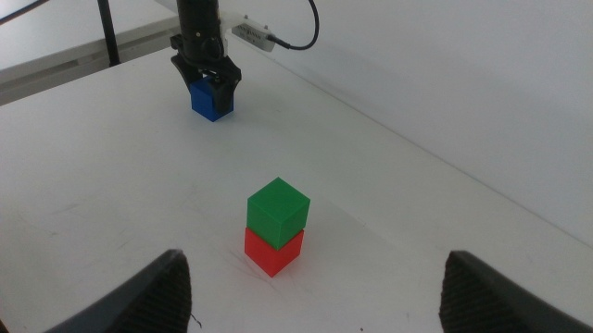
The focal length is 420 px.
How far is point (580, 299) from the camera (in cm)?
55.6
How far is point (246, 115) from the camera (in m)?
0.730
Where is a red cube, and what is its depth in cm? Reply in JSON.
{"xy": [271, 258], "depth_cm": 49.6}
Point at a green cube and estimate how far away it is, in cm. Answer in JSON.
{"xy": [279, 203], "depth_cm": 45.9}
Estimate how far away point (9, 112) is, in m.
0.660
